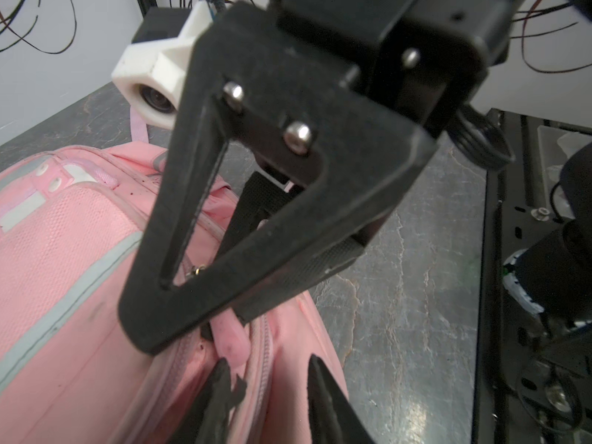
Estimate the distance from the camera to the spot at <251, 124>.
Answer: 6.5 centimetres
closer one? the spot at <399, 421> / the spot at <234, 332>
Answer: The spot at <234, 332>
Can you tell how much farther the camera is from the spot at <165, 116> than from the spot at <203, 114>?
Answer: 6.7 centimetres
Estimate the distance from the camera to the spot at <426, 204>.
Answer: 32.6 centimetres
